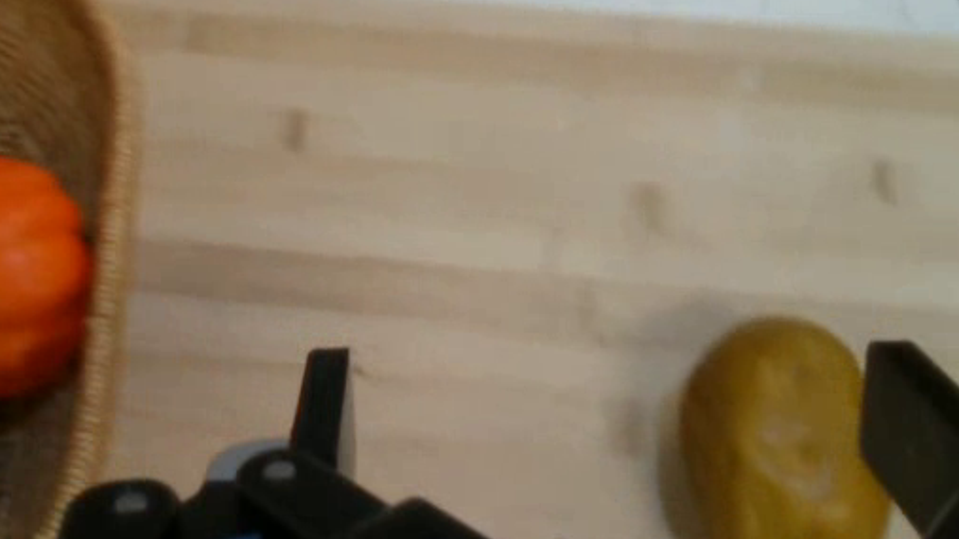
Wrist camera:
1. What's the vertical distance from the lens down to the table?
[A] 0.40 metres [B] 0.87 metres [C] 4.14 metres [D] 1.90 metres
A
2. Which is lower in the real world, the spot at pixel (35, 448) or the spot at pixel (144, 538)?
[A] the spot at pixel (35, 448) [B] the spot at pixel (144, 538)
A
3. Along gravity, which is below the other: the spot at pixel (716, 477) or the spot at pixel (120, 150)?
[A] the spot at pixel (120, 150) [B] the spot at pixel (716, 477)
B
